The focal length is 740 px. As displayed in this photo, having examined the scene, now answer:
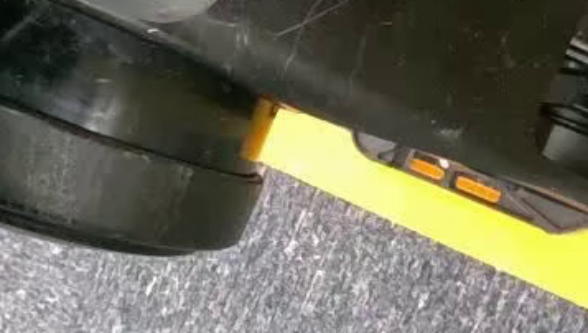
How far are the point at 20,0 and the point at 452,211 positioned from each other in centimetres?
45.3

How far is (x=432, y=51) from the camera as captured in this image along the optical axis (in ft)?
0.506

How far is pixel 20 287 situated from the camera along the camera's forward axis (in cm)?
69.8

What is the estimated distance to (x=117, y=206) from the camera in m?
0.133

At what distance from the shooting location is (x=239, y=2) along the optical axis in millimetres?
129

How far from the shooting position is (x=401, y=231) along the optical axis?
566 millimetres

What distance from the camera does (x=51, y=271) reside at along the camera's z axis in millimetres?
685

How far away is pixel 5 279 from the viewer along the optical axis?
0.707m

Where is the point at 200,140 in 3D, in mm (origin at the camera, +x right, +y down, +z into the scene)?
(-18, -5, 143)

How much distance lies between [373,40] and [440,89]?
0.069ft

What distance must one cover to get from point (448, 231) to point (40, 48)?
1.478ft

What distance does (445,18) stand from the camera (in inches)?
6.08

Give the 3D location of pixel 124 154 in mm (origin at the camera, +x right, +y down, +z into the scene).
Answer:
(-31, -2, 131)

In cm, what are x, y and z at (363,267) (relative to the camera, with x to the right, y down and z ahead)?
(5.3, 7.9, 57.3)

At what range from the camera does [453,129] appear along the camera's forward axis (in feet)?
0.537

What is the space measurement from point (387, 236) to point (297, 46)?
0.445 metres
